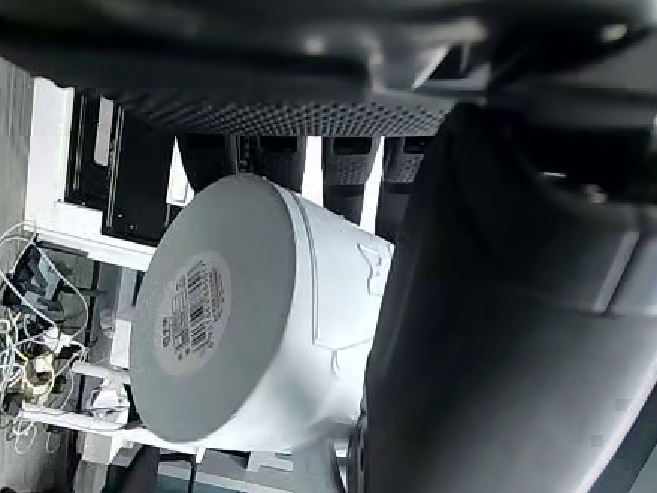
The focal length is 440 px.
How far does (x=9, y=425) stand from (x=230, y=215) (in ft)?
6.56

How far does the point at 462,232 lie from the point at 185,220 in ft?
0.29

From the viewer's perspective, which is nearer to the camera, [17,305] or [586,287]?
[586,287]

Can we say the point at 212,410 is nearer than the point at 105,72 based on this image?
No

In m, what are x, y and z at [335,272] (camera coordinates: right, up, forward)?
(0.002, -0.005, 0.094)

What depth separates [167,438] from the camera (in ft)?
0.31

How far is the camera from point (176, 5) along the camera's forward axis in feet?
0.14

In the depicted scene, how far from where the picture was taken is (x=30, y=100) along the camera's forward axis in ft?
4.46

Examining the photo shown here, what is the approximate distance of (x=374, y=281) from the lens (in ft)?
0.33

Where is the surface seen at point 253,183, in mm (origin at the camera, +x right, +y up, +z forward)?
(-18, 15, 108)

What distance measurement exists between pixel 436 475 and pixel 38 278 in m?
1.78

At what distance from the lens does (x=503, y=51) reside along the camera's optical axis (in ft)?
0.16

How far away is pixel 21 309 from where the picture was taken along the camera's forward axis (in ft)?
4.90

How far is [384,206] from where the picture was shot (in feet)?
0.46

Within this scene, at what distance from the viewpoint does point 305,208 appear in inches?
4.01

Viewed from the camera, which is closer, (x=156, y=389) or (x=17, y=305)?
(x=156, y=389)

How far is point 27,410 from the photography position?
162.8 centimetres

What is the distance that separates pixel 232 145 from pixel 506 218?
8.8 cm

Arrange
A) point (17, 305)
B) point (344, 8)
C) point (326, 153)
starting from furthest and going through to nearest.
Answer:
point (17, 305) → point (326, 153) → point (344, 8)

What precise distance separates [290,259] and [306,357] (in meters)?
0.02

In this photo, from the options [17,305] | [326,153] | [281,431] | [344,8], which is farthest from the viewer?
[17,305]

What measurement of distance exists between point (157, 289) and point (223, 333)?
0.110 feet

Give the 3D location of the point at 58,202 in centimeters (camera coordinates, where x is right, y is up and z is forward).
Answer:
(-87.7, 14.4, 144.4)
